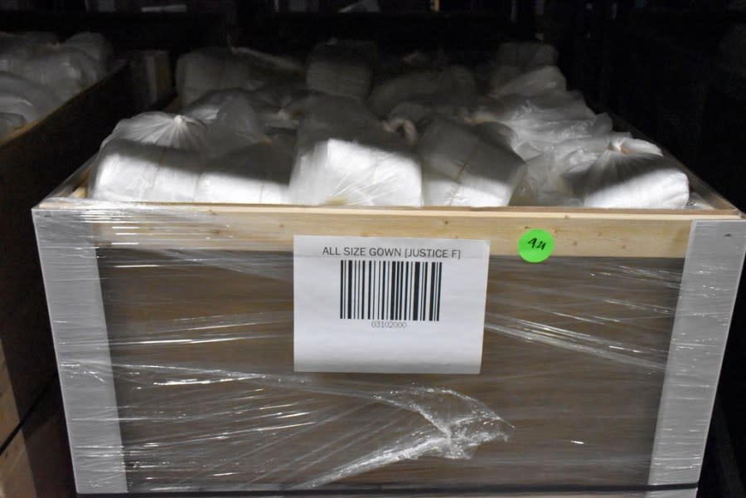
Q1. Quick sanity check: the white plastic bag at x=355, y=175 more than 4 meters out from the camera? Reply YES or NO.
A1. NO.

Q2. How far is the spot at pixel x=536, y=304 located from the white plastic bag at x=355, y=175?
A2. Approximately 0.33 meters.

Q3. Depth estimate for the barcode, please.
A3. Approximately 1.60 meters.

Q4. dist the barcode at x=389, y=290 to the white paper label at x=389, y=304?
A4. Approximately 0.02 meters.

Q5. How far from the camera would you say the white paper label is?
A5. Approximately 1.61 meters.

